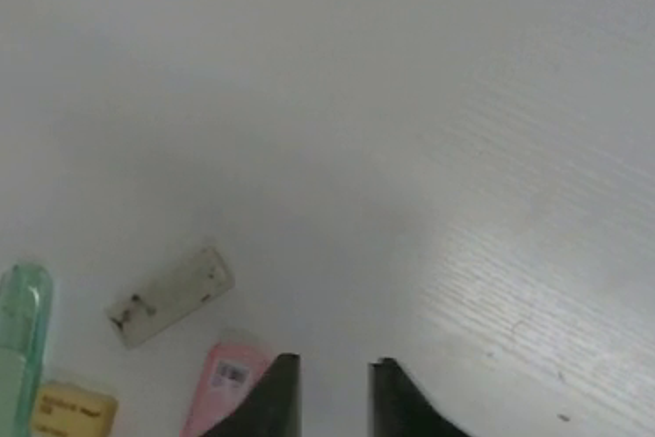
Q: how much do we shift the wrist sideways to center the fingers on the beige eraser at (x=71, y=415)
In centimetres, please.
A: 11.5 to the left
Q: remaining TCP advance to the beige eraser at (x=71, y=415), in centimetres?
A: 6.7
